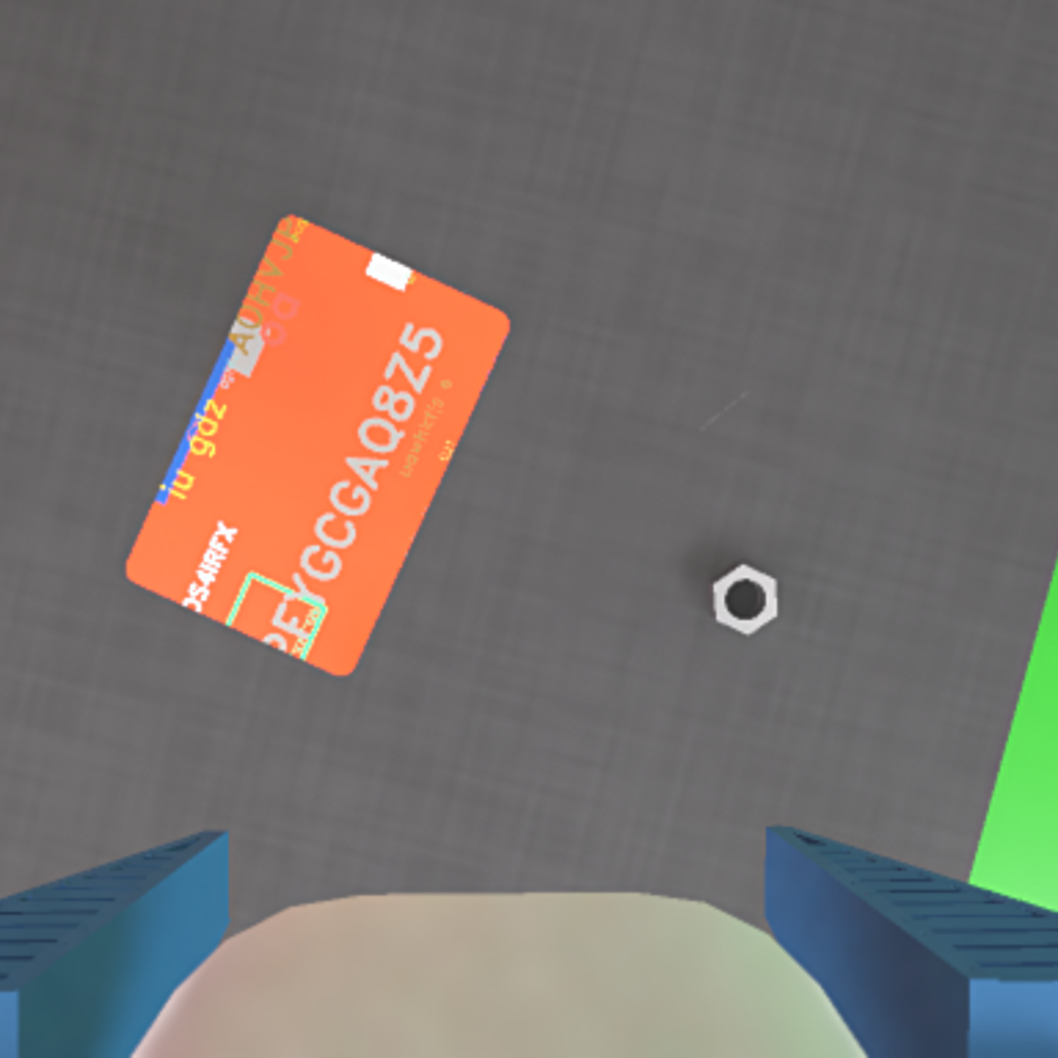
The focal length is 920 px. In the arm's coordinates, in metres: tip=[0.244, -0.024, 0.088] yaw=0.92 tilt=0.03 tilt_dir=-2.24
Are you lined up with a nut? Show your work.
Nut: pixel (756, 613)
Where the gripper would land: (507, 749)
Offset right in the picture ≈ 0.053 m
Offset up in the picture ≈ 0.031 m
Picture right, in the arm's axes = (cos(yaw), sin(yaw)) = (cos(0.92), sin(0.92)) = (0.606, 0.796)
Picture up, in the arm's axes = (-sin(yaw), cos(yaw)) = (-0.796, 0.606)
Move = offset right × picture right + offset up × picture up = 0.053 × (0.606, 0.796) + 0.031 × (-0.796, 0.606) = (0.007, 0.061) m
Goal = tip + move = (0.244, -0.024) + (0.007, 0.061) = (0.251, 0.037) m
Distance to move = √(0.007² + 0.061²) = 0.061 m
Lined up (within 0.02 m)? 0.061 ≥ 0.02, so no
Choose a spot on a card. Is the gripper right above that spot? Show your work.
Card: pixel (318, 444)
Where the gripper would land: (507, 749)
Offset right in the picture ≈ -0.040 m
Offset up in the picture ≈ 0.068 m
Picture right, in the arm's axes = (cos(yaw), sin(yaw)) = (cos(0.92), sin(0.92)) = (0.606, 0.796)
Picture up, in the arm's axes = (-sin(yaw), cos(yaw)) = (-0.796, 0.606)
Move = offset right × picture right + offset up × picture up = -0.040 × (0.606, 0.796) + 0.068 × (-0.796, 0.606) = (-0.078, 0.009) m
Goal = tip + move = (0.244, -0.024) + (-0.078, 0.009) = (0.166, -0.015) m
Distance to move = √((-0.078)² + 0.009²) = 0.079 m
Lined up (within 0.02 m)? 0.079 ≥ 0.02, so no
